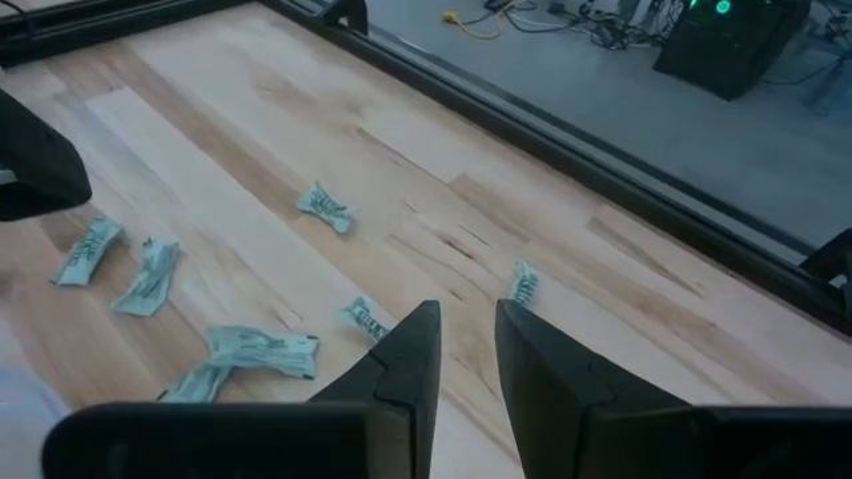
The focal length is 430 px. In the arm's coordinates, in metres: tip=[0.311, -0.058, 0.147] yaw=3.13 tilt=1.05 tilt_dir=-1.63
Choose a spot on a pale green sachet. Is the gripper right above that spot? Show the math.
Pale green sachet: pixel (104, 230)
Going straight down, the gripper lands at: (419, 469)
Error right in the picture ≈ -0.233 m
Error up in the picture ≈ 0.148 m
Picture right, in the arm's axes = (cos(yaw), sin(yaw)) = (cos(3.13), sin(3.13)) = (-1.000, 0.012)
Picture up, in the arm's axes = (-sin(yaw), cos(yaw)) = (-0.012, -1.000)
Move = error right * picture right + error up * picture up = -0.233 * (-1.000, 0.012) + 0.148 * (-0.012, -1.000) = (0.231, -0.151) m
Goal = tip + move = (0.311, -0.058) + (0.231, -0.151) = (0.542, -0.209) m
Distance to move = sqrt(0.231^2 + (-0.151)^2) = 0.276 m
Lined up (within 0.02 m)? 0.276 >= 0.02, so no
